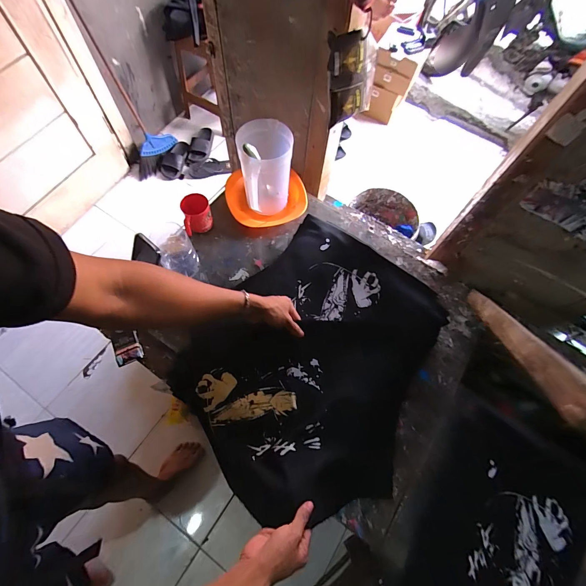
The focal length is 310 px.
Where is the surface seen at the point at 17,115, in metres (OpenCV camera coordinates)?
(-1.102, -0.709, 1.235)

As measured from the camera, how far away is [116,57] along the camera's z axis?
159.1cm

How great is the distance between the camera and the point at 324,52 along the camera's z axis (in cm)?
66.7

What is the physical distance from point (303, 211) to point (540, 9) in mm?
2082

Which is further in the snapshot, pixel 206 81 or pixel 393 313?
pixel 206 81

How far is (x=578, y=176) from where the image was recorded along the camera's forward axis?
557 millimetres

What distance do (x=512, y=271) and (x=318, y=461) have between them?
27.08 inches

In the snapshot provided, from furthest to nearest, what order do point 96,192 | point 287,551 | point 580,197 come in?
point 96,192
point 580,197
point 287,551

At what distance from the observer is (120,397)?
4.418 ft

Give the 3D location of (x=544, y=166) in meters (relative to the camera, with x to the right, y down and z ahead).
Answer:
(0.472, -0.237, 0.579)

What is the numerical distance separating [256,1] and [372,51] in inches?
10.64

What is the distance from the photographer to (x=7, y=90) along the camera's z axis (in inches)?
45.83

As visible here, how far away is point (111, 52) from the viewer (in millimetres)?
1565

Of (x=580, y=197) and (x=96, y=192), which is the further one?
(x=96, y=192)

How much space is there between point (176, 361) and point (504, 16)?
8.415ft

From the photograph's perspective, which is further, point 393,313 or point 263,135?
point 263,135

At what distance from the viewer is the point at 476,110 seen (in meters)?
2.199

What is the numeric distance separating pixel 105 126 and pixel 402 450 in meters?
1.998

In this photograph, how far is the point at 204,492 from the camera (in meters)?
1.167

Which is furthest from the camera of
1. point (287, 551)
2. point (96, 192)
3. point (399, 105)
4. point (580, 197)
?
point (399, 105)

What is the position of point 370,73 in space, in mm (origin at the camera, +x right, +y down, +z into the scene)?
(167, -472, 664)

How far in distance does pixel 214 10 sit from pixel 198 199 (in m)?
0.438

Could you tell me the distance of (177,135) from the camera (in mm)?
2013
